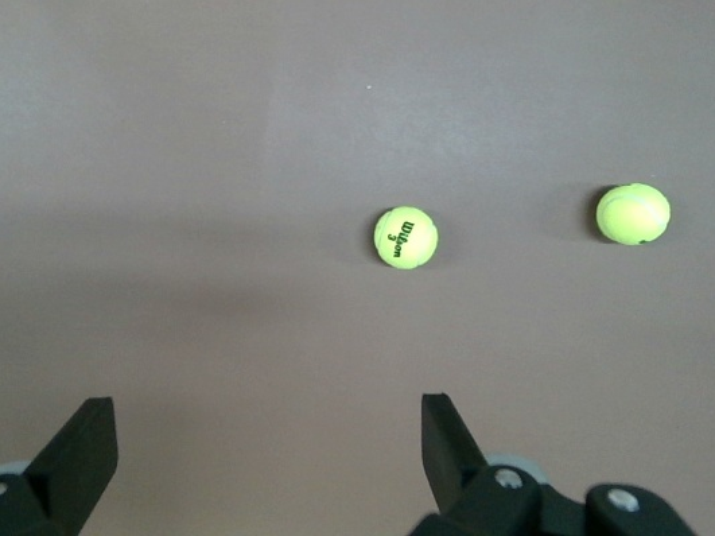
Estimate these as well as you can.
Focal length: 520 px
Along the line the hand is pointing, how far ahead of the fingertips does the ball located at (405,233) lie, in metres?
Something like 0.390 m.
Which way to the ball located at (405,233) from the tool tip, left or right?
Going by the photo, right.
